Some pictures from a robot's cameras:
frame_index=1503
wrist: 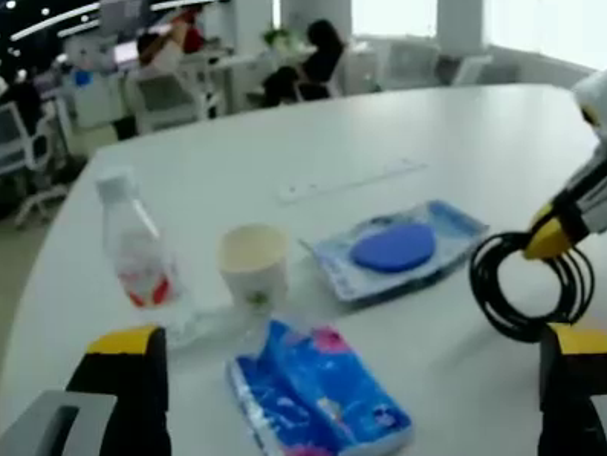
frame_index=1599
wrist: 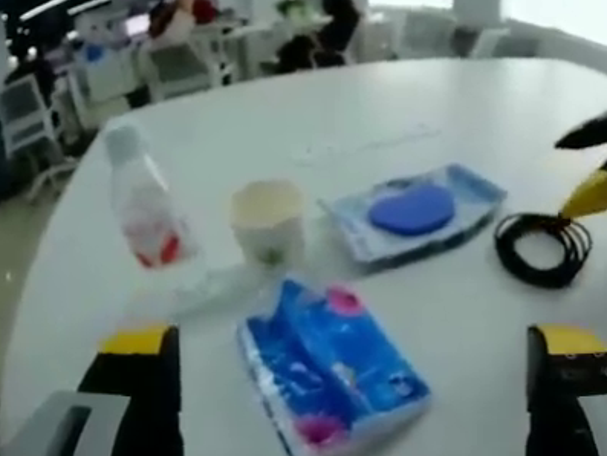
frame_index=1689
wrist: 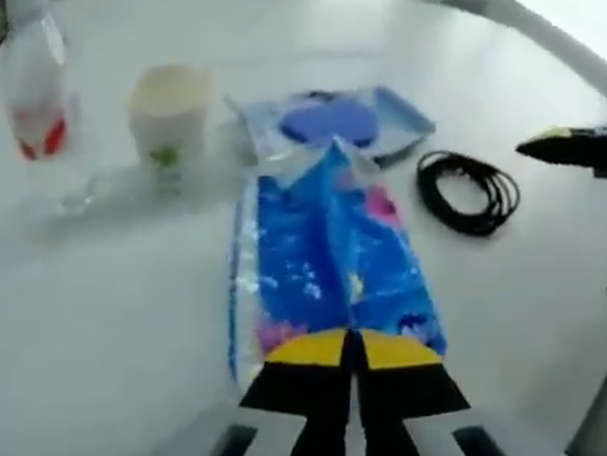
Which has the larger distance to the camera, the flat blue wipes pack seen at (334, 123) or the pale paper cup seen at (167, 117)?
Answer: the flat blue wipes pack
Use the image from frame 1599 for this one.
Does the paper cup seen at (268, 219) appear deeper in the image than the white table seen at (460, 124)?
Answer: no
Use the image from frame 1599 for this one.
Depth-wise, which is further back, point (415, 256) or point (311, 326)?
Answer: point (415, 256)
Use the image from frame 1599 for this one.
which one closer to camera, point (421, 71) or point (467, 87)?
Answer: point (467, 87)
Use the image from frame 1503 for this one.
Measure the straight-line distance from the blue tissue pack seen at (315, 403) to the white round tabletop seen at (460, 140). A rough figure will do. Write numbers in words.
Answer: twenty-seven inches
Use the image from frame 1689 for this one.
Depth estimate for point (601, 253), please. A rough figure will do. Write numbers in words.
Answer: eleven inches
